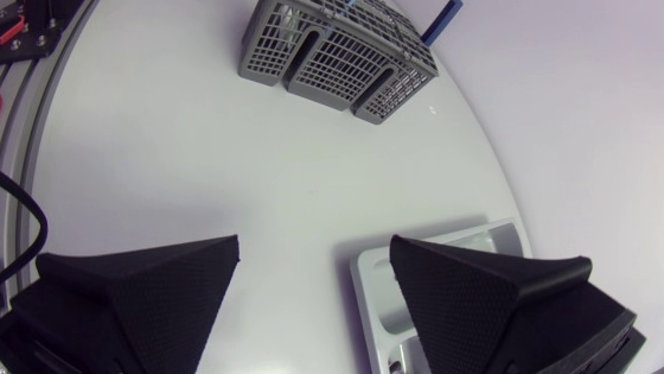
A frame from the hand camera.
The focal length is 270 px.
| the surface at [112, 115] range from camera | 18.1 centimetres. |
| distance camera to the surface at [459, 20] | 67.4 centimetres. |
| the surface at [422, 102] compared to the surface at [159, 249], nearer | The surface at [159, 249]. |
